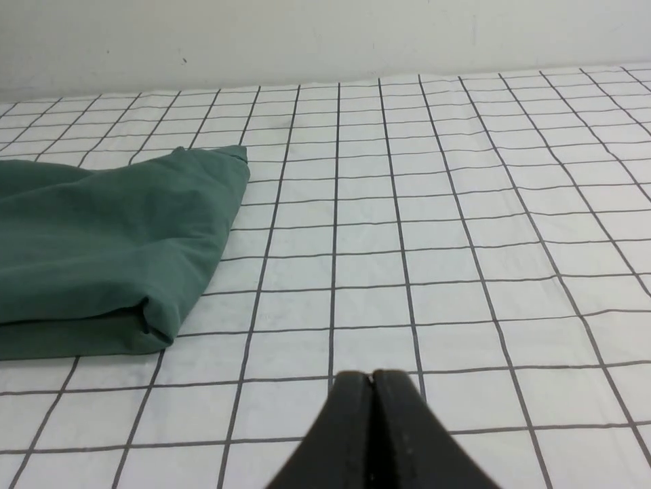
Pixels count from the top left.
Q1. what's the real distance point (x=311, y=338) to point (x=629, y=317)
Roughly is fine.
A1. 182 millimetres

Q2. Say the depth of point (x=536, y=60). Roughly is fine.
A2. 717 millimetres

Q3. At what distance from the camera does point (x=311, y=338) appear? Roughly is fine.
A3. 350 millimetres

